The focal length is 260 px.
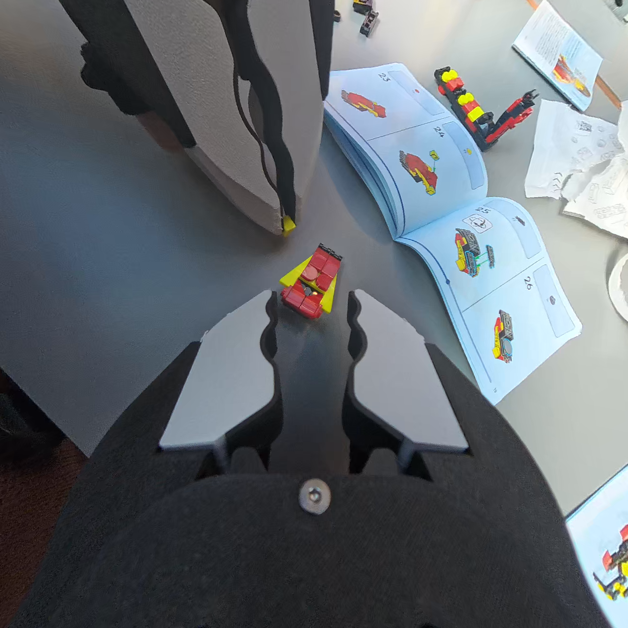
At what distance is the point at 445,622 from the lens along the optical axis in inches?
1.44

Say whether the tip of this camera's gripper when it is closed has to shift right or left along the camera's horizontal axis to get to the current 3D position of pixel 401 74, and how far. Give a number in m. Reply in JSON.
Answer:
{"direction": "right", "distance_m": 0.072}

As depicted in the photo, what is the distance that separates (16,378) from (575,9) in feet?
2.17

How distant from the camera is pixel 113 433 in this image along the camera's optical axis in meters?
0.06

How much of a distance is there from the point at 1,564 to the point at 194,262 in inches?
5.25

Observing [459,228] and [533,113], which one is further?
[533,113]

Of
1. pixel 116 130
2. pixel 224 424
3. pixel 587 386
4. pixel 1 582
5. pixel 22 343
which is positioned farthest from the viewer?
pixel 587 386

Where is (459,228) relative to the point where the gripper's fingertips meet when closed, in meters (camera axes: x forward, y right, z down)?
(0.038, 0.100, -0.048)

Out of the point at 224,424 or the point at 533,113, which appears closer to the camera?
the point at 224,424

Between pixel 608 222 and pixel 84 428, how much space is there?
393 millimetres

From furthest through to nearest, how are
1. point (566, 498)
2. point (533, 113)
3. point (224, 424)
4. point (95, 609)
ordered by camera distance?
point (533, 113)
point (566, 498)
point (224, 424)
point (95, 609)

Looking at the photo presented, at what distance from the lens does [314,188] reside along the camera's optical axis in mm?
173

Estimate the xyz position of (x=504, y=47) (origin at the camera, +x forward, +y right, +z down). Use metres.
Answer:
(0.273, 0.198, -0.277)

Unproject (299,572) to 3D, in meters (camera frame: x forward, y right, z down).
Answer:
(0.041, -0.002, 0.040)

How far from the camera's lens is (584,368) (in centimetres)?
20.4

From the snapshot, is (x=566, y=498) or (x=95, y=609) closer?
(x=95, y=609)

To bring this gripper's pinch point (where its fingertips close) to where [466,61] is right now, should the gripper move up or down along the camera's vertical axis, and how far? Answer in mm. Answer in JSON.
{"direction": "up", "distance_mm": 229}

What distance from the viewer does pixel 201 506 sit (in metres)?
0.05

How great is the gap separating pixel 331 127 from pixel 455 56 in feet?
0.57

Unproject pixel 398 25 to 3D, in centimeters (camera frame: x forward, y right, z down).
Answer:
(23.3, 7.5, -25.6)

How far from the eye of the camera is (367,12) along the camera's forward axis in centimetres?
22.1

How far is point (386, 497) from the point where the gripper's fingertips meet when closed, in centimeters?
10.5

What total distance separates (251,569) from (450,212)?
0.745ft

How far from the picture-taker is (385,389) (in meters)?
0.07

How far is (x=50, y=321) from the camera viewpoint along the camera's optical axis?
119 millimetres

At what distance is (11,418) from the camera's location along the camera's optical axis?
4.09 inches

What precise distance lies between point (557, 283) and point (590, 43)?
0.38 metres
